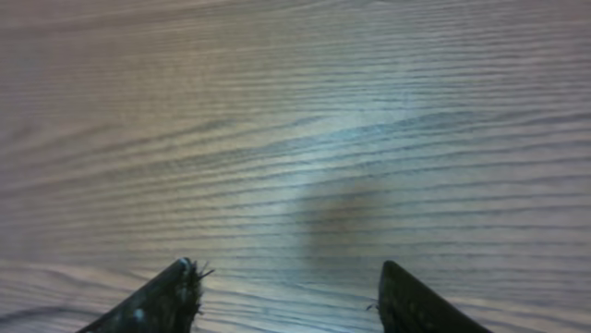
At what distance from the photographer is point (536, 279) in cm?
18.5

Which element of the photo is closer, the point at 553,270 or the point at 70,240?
the point at 553,270

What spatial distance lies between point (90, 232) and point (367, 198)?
22.9 cm

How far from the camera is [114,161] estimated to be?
24.8 centimetres

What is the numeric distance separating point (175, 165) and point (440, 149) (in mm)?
195

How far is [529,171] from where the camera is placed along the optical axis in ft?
0.62

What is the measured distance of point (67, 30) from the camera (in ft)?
0.87

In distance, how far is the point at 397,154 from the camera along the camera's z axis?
0.673 feet

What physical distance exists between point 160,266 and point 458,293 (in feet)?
0.71

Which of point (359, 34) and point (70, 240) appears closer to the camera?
point (359, 34)

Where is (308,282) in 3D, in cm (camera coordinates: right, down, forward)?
(1.1, 8.3, 21.2)

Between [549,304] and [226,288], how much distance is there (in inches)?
8.33

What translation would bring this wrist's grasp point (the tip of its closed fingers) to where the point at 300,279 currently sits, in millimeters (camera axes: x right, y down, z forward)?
(6, 47, 118)

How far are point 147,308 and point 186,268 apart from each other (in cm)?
2.0

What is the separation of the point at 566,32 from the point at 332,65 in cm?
14.8

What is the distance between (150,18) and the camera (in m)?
0.25

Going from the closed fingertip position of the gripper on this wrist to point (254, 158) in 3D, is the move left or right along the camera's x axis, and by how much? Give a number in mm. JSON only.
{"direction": "left", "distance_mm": 29}

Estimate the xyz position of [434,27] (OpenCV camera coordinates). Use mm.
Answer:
(98, -95, 205)

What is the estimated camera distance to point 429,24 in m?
0.21

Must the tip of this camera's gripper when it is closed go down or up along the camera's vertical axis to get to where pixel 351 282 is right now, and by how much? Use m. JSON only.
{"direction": "down", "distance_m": 0.046}

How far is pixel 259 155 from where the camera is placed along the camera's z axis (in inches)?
8.83

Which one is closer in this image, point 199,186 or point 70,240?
point 199,186

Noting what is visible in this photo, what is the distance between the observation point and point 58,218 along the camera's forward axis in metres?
0.26

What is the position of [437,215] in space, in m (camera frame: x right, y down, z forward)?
(0.096, 0.034, 0.198)

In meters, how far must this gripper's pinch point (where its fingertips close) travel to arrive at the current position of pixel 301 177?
0.12
